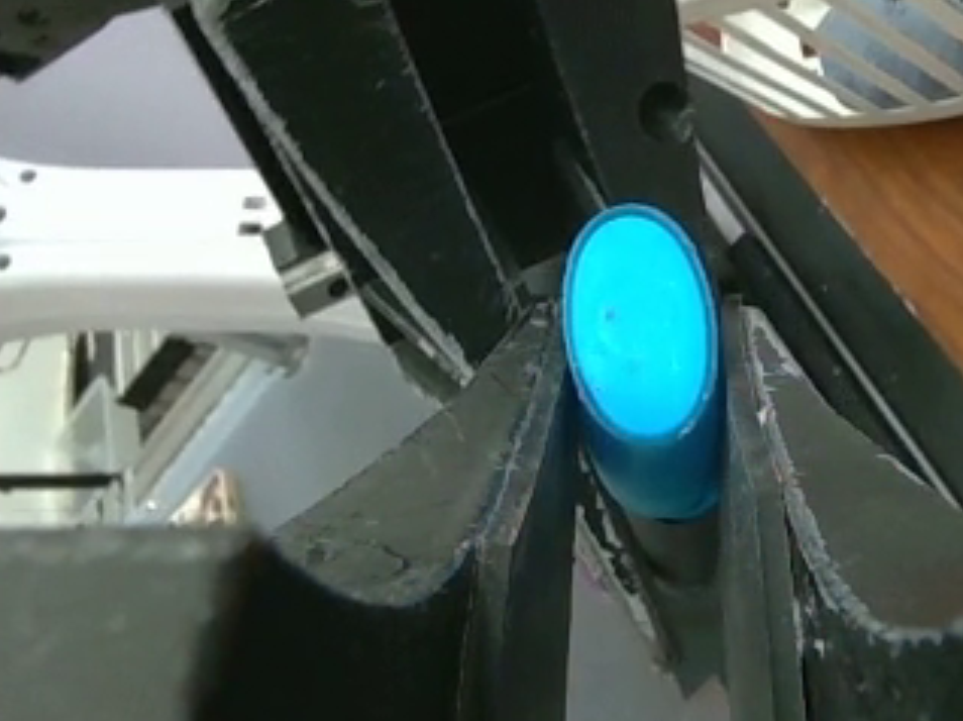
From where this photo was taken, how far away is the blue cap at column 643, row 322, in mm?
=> approximately 120 mm
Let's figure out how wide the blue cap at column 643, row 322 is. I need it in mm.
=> approximately 15 mm
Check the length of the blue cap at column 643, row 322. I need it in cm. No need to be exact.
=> approximately 3 cm
